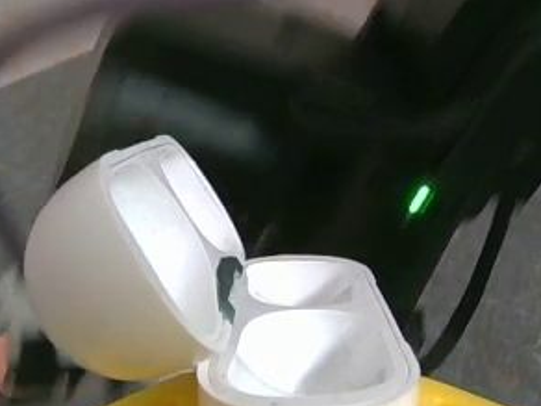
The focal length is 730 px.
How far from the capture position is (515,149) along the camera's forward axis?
0.178m

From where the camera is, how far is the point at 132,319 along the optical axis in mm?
63

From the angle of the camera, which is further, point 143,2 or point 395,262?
point 395,262

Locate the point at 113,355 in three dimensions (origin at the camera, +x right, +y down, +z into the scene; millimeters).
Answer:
(-14, 13, 66)

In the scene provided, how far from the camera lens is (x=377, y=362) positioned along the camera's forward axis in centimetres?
6.9

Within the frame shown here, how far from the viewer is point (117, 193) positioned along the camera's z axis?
0.064 meters

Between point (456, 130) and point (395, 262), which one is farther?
point (395, 262)

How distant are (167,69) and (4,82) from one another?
59.9 centimetres

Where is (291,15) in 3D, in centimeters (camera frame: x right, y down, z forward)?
(0.6, -5.6, 21.4)

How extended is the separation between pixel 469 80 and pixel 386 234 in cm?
5.7

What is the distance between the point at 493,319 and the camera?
0.514 meters

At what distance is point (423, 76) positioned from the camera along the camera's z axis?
0.186 meters

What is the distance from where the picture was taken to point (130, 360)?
67mm

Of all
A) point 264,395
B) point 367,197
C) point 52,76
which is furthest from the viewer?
point 52,76

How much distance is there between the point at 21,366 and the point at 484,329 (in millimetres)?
345

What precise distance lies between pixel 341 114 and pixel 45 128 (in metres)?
0.524

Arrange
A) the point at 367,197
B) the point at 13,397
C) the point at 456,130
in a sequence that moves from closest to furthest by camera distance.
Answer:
the point at 456,130, the point at 367,197, the point at 13,397

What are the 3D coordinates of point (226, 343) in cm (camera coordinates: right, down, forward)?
(-0.4, 1.3, 7.0)

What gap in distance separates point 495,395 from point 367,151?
31.6cm

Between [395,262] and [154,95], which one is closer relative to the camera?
[154,95]

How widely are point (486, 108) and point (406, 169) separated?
0.036 meters

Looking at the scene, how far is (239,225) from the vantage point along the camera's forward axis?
0.202m

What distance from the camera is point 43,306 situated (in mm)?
66
